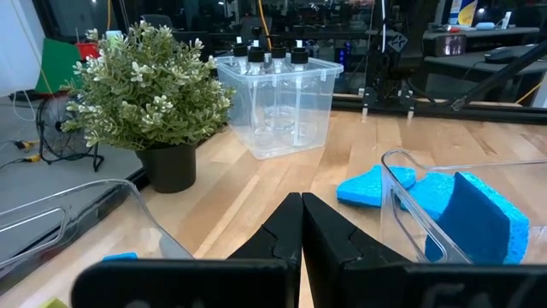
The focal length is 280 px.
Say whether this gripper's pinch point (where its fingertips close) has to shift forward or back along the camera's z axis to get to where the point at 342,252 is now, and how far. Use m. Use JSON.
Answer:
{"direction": "back", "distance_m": 0.048}

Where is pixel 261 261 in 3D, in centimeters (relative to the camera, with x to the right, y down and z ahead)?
(-0.2, 1.3, 3.5)

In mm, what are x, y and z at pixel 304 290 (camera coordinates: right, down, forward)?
(27, 125, 258)

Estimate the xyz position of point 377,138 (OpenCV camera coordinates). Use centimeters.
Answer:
(21.2, -4.0, 57.9)

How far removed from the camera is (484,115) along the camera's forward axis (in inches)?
26.03

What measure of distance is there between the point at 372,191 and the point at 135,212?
1.018 feet

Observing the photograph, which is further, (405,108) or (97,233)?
(405,108)

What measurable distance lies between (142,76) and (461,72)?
1181mm

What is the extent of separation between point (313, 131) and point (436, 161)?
223 mm

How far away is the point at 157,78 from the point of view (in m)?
0.31

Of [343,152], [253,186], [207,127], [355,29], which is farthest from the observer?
[355,29]

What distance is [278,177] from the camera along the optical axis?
441 mm

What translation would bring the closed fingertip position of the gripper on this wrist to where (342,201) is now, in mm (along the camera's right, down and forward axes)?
(81, 41, 270)

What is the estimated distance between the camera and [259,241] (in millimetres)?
66

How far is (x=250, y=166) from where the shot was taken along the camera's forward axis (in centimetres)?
47.5

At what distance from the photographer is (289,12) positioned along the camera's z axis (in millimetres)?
3230

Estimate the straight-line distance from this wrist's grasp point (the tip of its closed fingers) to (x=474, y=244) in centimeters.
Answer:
17.3

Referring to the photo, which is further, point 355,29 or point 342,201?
point 355,29

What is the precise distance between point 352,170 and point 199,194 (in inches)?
9.68

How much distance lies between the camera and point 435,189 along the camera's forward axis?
366 mm

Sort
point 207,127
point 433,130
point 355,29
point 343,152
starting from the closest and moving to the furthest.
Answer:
point 207,127
point 343,152
point 433,130
point 355,29

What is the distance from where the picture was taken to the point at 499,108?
2.257 ft

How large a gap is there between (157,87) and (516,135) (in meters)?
0.70

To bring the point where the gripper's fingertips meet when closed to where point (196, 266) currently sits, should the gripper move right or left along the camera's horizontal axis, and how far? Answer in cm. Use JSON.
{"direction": "left", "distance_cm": 2.0}

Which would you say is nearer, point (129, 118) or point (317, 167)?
point (129, 118)

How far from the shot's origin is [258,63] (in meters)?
0.50
